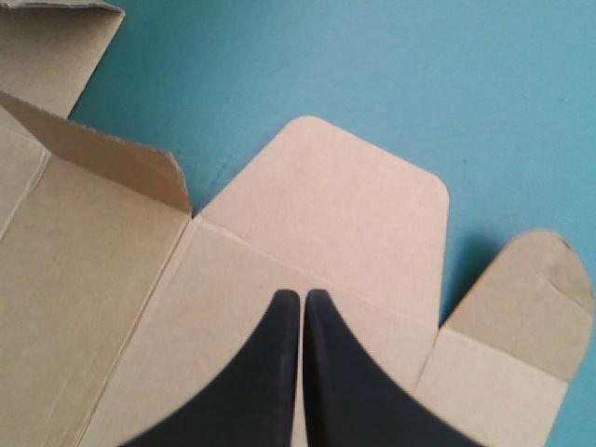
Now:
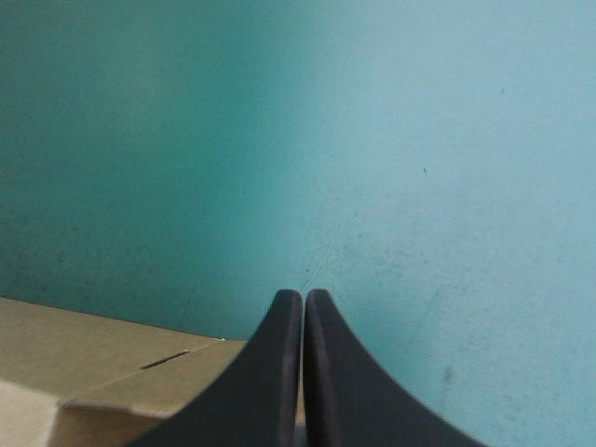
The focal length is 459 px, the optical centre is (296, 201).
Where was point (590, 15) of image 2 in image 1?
out of view
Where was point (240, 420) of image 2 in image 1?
on the gripper
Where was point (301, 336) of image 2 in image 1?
on the gripper
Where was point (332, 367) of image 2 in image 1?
on the gripper
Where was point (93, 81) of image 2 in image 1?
out of view
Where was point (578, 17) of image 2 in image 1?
out of view
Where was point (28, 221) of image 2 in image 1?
out of view
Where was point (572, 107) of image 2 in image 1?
out of view
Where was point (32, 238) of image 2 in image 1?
out of view
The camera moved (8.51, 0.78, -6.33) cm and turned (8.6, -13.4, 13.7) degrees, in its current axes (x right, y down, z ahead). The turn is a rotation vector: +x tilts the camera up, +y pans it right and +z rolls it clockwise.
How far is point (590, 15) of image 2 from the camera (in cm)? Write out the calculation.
Same point in image 1: out of view, so can't triangulate
Estimated depth ≈ 36.7 cm
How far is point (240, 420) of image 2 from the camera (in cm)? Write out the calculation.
Same point in image 1: it moves with the camera, so can't triangulate
Estimated depth ≈ 6.5 cm
